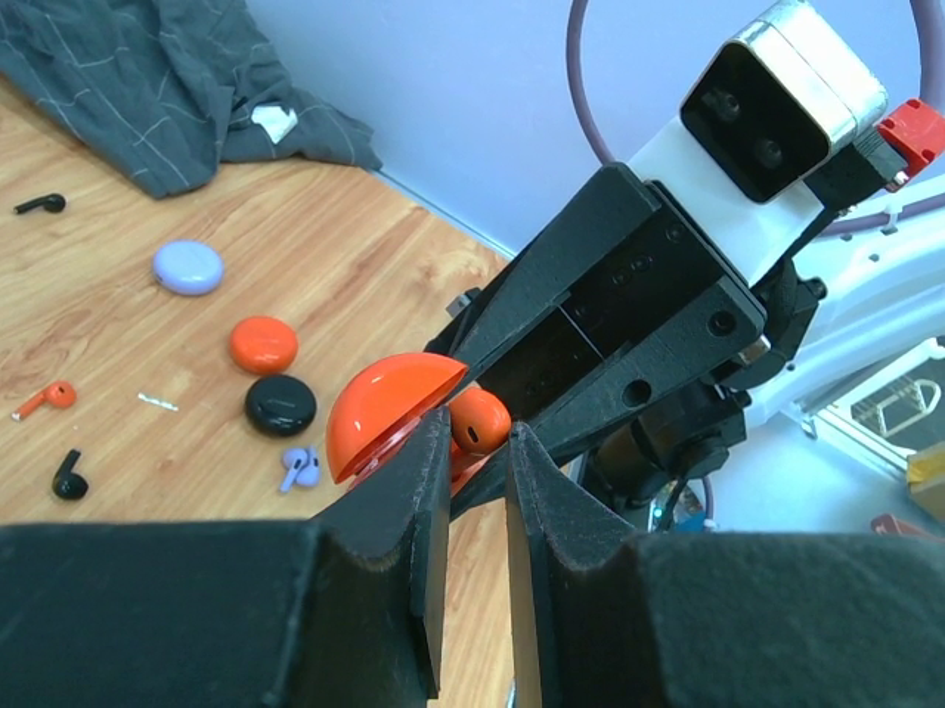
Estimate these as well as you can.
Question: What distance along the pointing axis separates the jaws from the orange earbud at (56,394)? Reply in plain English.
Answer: Ignoring sideways offset, the orange earbud at (56,394) is ahead of the fingertips along the approach axis by 11.9 cm.

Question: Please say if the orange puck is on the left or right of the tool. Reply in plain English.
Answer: From the hand's current position, the orange puck is to the left.

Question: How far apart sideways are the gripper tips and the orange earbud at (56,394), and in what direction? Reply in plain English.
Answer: Compared with the fingertips, the orange earbud at (56,394) sits off to the side by 26.1 cm to the left.

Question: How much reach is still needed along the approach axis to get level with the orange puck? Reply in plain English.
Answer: Only counting the approach direction, the orange puck is forward of the fingertip plane by 19.8 cm.

